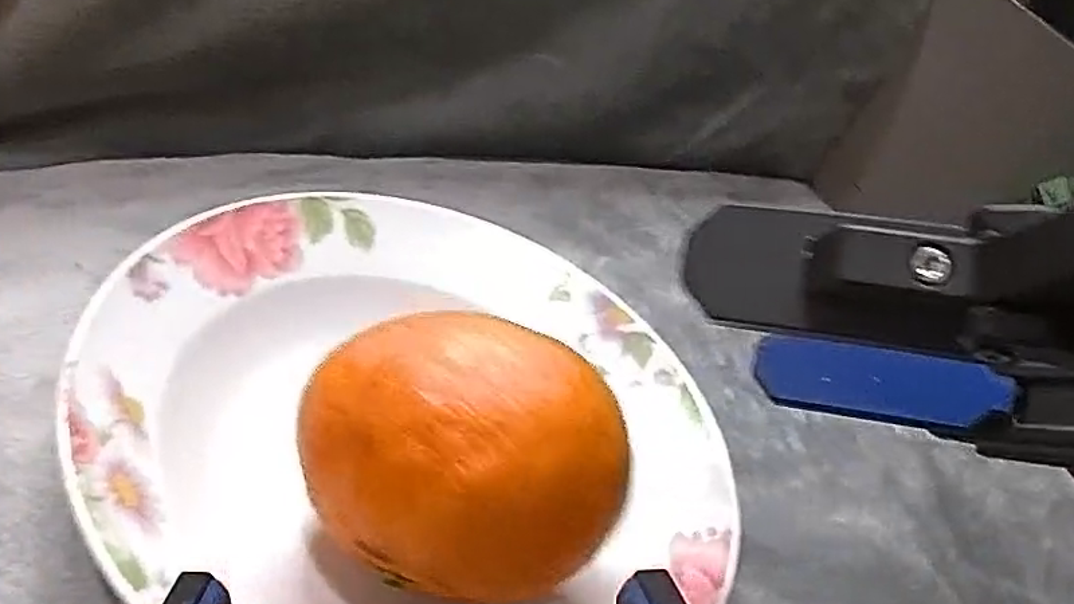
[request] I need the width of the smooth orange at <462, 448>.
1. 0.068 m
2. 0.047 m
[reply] 1
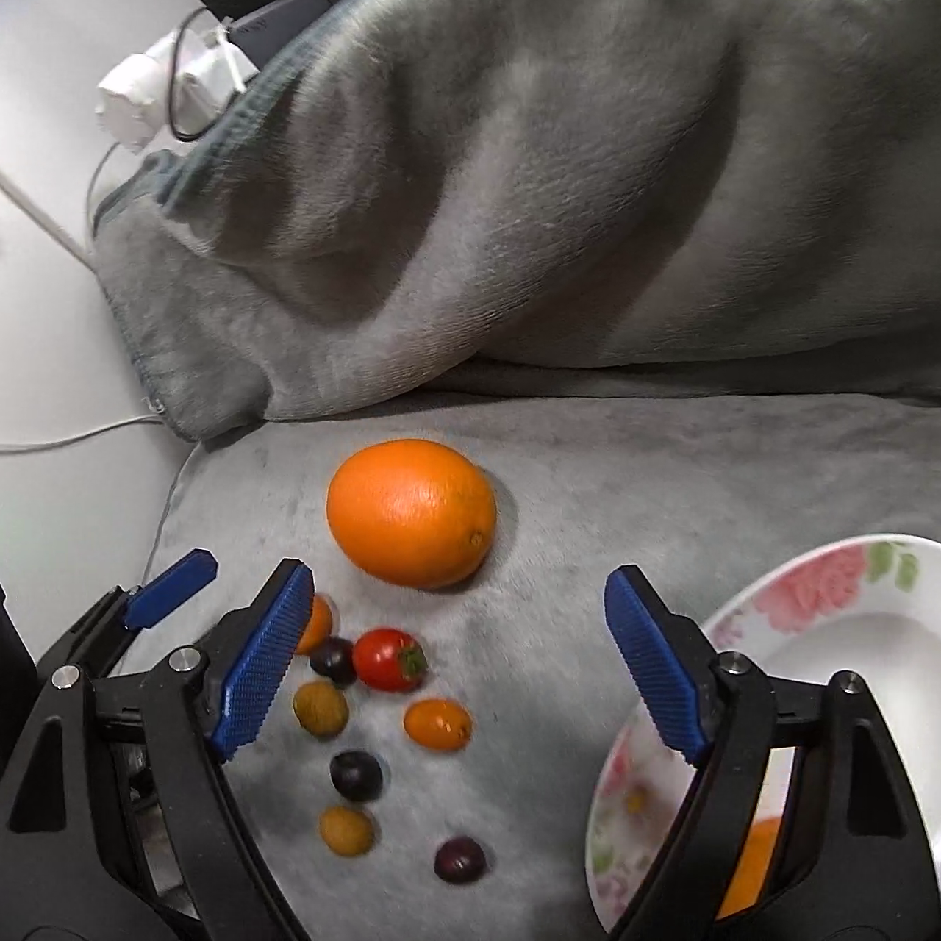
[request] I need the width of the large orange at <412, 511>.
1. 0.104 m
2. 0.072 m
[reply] 2
